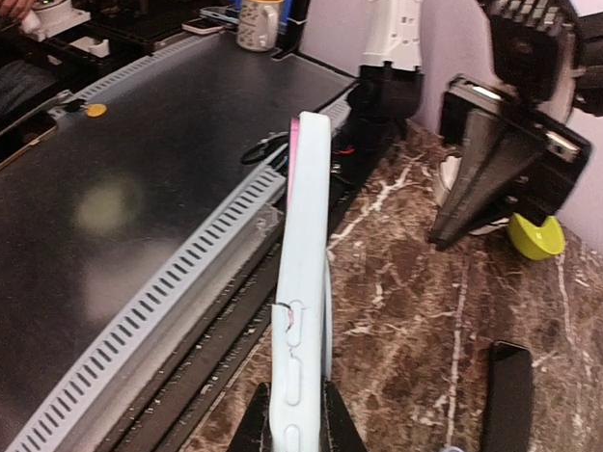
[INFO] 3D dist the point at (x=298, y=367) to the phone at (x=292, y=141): 2.9 inches
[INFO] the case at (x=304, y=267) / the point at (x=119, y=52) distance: 27.9 inches
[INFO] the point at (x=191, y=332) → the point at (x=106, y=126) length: 13.3 inches
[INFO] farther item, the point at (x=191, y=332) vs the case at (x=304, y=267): the point at (x=191, y=332)
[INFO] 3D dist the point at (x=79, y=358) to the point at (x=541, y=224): 15.6 inches
